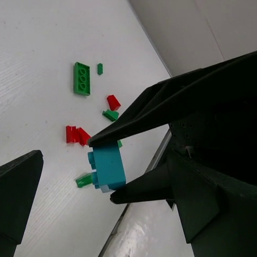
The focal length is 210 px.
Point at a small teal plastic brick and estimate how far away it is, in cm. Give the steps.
Position in the image: (107, 166)
Opposite edges: (103, 147), (111, 191)
Span in pixels = sqrt((111 - 103)^2 + (191 - 147)^2) = 45 px
Actual span ≈ 3.3 cm
Distance = focal length * actual span / span in pixels = 210 * 3.3 / 45 = 15.4 cm
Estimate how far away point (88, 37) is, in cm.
46.4
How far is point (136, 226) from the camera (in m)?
0.447
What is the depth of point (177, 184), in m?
0.126
